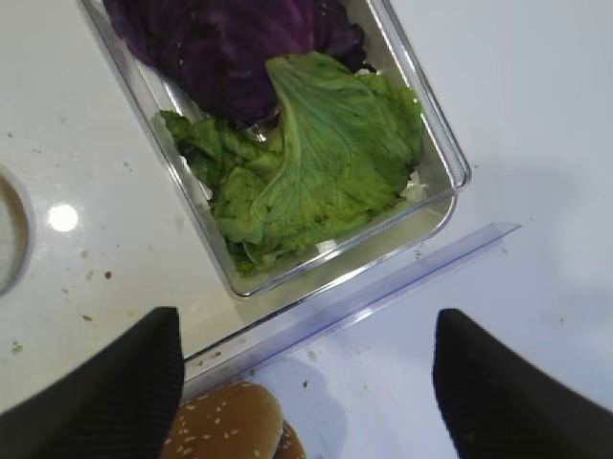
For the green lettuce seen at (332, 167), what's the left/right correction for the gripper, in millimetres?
Right 14 mm
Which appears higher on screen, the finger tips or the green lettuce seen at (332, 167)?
The green lettuce seen at (332, 167)
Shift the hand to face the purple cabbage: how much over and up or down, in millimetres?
Left 46 mm; up 67 mm
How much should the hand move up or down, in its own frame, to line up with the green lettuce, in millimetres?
Up 5 mm
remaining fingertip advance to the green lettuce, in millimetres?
~145 mm
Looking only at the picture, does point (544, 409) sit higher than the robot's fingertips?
No
